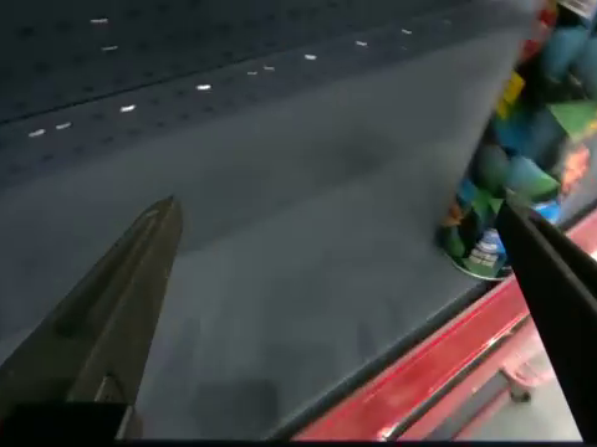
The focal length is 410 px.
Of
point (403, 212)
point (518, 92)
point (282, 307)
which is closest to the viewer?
point (518, 92)

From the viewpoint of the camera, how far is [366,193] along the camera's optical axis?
35.5 centimetres

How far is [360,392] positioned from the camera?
231mm

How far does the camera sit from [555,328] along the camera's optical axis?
0.09m

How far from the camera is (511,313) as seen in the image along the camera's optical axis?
0.980ft

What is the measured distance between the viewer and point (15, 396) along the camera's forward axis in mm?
65

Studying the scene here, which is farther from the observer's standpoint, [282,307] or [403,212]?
[403,212]

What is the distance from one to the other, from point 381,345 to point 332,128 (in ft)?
0.82

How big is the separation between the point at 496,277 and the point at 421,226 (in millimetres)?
69

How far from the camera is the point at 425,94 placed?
48.5 cm

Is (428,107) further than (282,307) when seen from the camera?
Yes

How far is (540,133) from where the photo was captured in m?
0.22

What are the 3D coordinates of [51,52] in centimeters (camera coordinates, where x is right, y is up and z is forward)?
(-18.8, 13.0, 31.8)

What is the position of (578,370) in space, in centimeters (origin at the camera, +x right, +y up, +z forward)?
(6.1, -3.2, 8.5)

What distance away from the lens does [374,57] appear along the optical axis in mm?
517

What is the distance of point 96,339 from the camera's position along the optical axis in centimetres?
7.5

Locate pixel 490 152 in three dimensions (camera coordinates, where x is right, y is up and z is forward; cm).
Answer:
(11.9, 4.4, 24.8)

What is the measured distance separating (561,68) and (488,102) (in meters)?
0.30

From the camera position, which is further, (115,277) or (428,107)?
(428,107)

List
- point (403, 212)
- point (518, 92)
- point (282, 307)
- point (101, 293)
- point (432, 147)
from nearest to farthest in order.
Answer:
point (101, 293) < point (518, 92) < point (282, 307) < point (403, 212) < point (432, 147)

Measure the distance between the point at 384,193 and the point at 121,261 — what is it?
0.942 feet

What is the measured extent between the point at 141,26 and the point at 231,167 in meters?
0.14

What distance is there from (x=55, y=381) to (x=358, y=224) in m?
0.28
